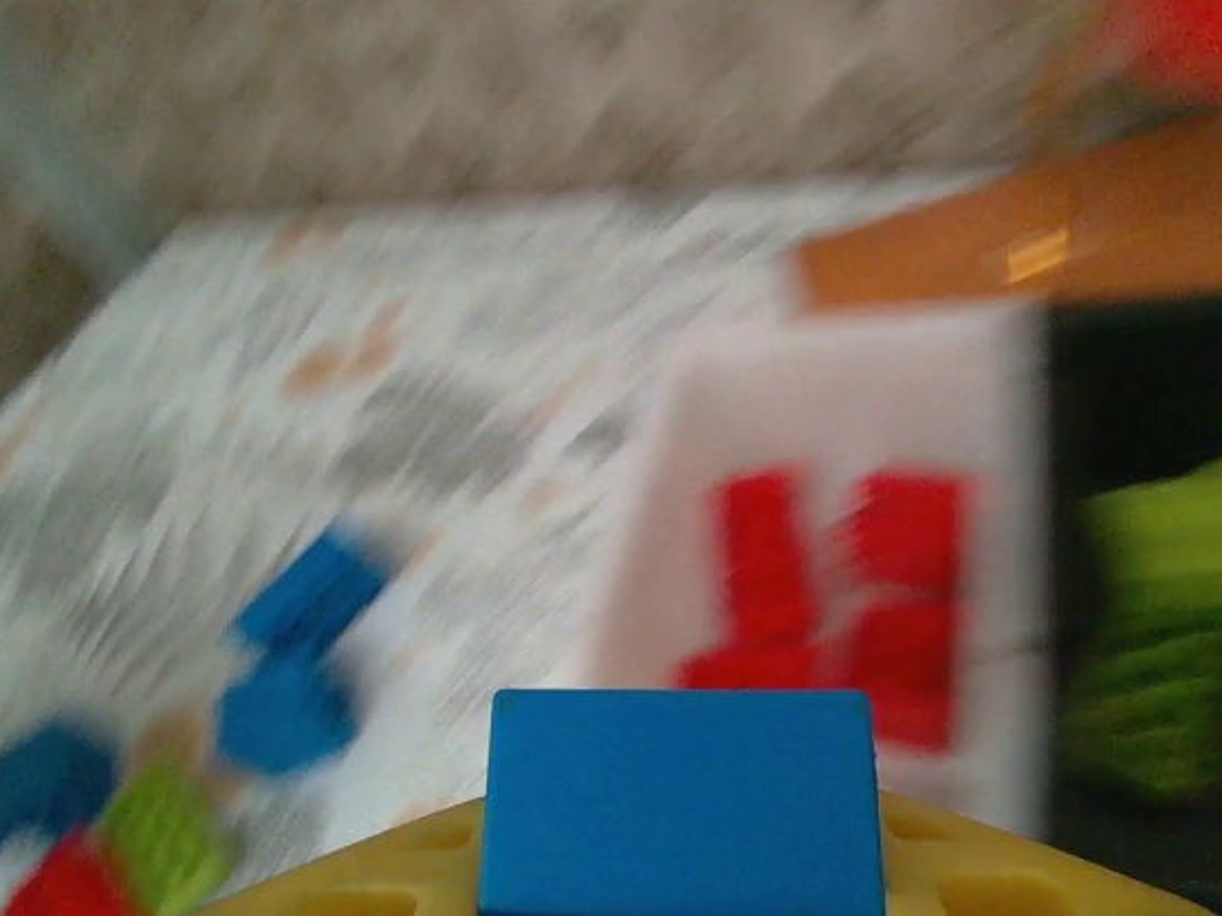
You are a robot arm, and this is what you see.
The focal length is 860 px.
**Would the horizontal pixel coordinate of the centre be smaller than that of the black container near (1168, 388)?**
yes

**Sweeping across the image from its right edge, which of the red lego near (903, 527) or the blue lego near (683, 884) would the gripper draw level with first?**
the red lego

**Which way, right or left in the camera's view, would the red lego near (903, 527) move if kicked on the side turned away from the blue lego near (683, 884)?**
left

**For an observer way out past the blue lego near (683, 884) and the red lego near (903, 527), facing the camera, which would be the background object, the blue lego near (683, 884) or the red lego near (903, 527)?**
the blue lego

